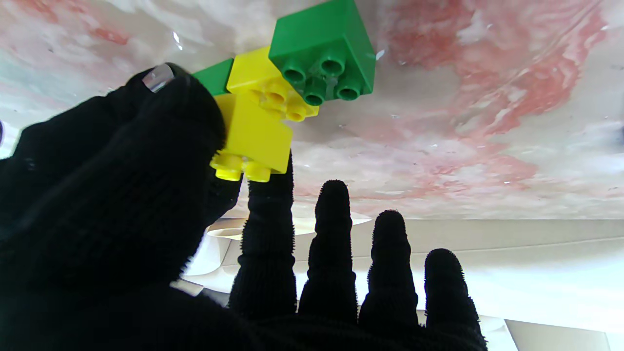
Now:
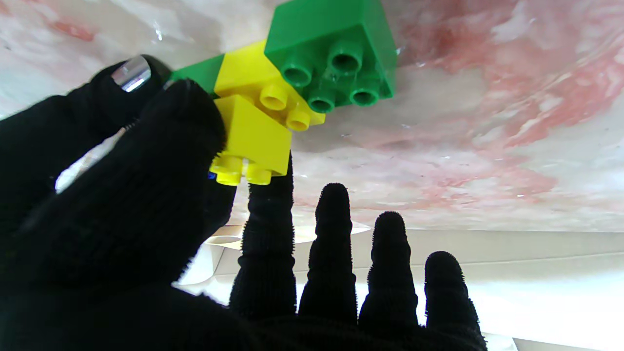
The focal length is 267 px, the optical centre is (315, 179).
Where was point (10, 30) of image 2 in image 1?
[57, 36]
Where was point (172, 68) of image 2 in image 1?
[189, 71]
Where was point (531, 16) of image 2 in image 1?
[488, 22]
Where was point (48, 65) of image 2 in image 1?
[85, 65]
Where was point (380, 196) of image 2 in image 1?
[377, 185]
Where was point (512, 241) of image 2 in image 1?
[504, 228]
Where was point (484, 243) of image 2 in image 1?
[478, 231]
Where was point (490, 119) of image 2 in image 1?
[467, 109]
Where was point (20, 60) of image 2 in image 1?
[61, 61]
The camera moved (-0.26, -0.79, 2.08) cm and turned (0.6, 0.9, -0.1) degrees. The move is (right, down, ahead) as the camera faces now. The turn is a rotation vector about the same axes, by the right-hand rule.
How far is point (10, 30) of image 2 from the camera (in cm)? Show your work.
Match in image 1: (57, 36)
Lens distortion: too large to triangulate
Depth by eye: about 11.0 cm
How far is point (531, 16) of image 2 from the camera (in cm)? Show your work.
Match in image 1: (488, 22)
Lens distortion: small
Corrected for the turn = (488, 22) rotated by (-0.6, -0.9, 0.1) degrees = (481, 28)
Shift in x = 481 - 531 = -50 px
Pixels from centre = 481 - 315 = 166 px
Depth = (focal length * move right - pixels from centre * move ahead) / shift = (267 * (-0.26) - 166 * 2.08) / (-50) = (-69.42 - 345.28) / (-50) = -414.7 / (-50) = 8.3 cm
